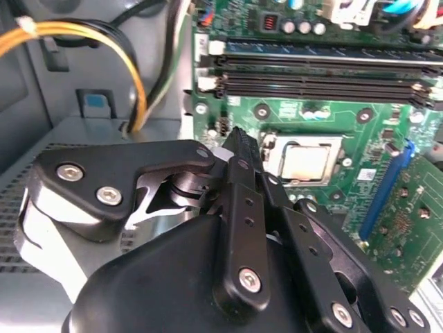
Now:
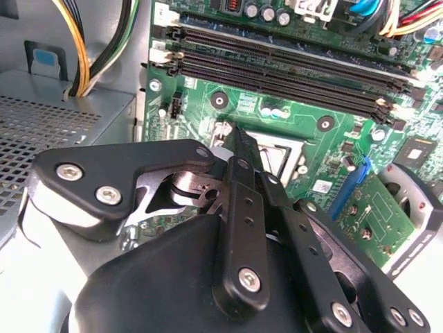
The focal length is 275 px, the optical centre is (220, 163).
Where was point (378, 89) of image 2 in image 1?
[413, 74]
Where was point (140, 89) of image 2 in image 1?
[185, 113]
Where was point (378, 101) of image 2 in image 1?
[414, 87]
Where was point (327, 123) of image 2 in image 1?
[365, 115]
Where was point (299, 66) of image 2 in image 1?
[335, 68]
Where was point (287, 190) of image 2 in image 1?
[333, 183]
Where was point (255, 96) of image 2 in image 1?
[296, 102]
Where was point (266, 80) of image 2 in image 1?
[304, 86]
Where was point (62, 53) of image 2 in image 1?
[111, 94]
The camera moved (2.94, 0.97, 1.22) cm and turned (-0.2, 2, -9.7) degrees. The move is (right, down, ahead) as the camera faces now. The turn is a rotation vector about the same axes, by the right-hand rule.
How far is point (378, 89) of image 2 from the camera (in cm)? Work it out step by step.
In image 1: (413, 74)
Lens distortion: small
With the camera's turn undone = (413, 74) rotated by (0.2, -2, 9.7) degrees = (411, 107)
Disparity in x = 411 - 378 = 33 px
Pixels from centre = 411 - 220 = 191 px
Depth = (focal length · move right - pixels from centre · move ahead) / disparity = (275 · 2.94 - 191 · 1.22) / 33 = (808.5 - 233.02) / 33 = 575.48 / 33 = 17.4 cm
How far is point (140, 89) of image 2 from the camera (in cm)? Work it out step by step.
In image 1: (185, 113)
Lens distortion: small
With the camera's turn undone = (185, 113) rotated by (0.2, -2, 9.7) degrees = (184, 106)
Disparity in x = 184 - 140 = 44 px
Pixels from centre = 184 - 220 = -36 px
Depth = (focal length · move right - pixels from centre · move ahead) / disparity = (275 · 2.94 - (-36) · 1.22) / 44 = (808.5 - (-43.92)) / 44 = 852.42 / 44 = 19.4 cm
